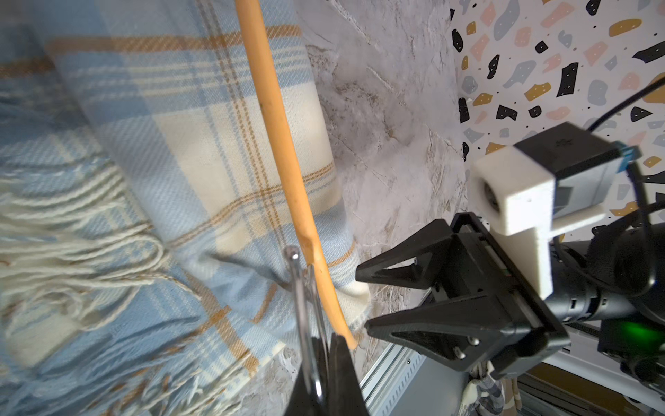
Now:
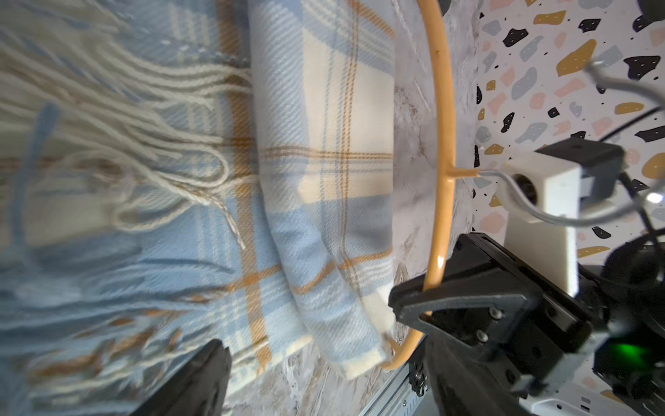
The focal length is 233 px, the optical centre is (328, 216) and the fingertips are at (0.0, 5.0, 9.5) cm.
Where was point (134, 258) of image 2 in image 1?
[109, 343]
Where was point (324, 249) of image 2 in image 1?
[263, 279]
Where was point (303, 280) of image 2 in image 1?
[252, 313]
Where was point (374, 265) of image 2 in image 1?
[331, 271]
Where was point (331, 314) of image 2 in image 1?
[289, 325]
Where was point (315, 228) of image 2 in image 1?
[244, 271]
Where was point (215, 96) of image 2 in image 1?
[126, 191]
